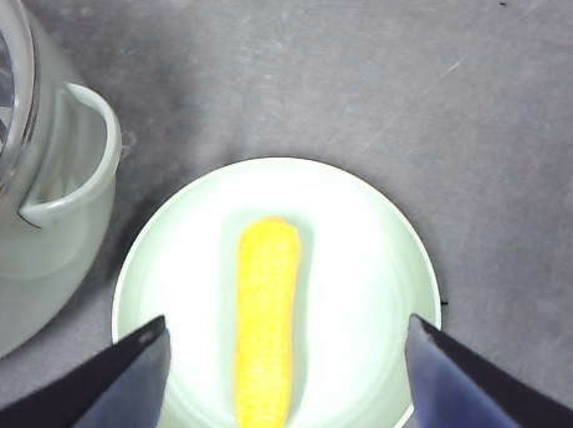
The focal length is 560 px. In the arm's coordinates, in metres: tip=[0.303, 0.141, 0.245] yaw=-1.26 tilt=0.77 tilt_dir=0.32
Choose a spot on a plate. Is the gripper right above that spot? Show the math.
Plate: at (379, 248)
Where the gripper would land: (285, 404)
Error right in the image ~ 0.060 m
Error up in the image ~ 0.099 m
Image right, in the arm's axes = (cos(yaw), sin(yaw)) = (cos(-1.26), sin(-1.26)) = (0.306, -0.952)
Image up, in the arm's axes = (-sin(yaw), cos(yaw)) = (0.952, 0.306)
Move = error right * image right + error up * image up = 0.060 * (0.306, -0.952) + 0.099 * (0.952, 0.306) = (0.113, -0.027) m
New position = tip + move = (0.303, 0.141) + (0.113, -0.027) = (0.416, 0.114) m
Distance to move = sqrt(0.113**2 + (-0.027)**2) = 0.116 m
Lined up (within 0.02 m)? 0.116 >= 0.02, so no
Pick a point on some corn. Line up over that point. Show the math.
Corn: at (269, 328)
Where the gripper would land: (285, 404)
Error right in the image ~ -0.010 m
Error up in the image ~ 0.041 m
Image right, in the arm's axes = (cos(yaw), sin(yaw)) = (cos(-1.26), sin(-1.26)) = (0.306, -0.952)
Image up, in the arm's axes = (-sin(yaw), cos(yaw)) = (0.952, 0.306)
Move = error right * image right + error up * image up = -0.010 * (0.306, -0.952) + 0.041 * (0.952, 0.306) = (0.036, 0.022) m
New position = tip + move = (0.303, 0.141) + (0.036, 0.022) = (0.339, 0.163) m
Distance to move = sqrt(0.036**2 + 0.022**2) = 0.042 m
Already lined up (within 0.02 m)? 0.042 >= 0.02, so no
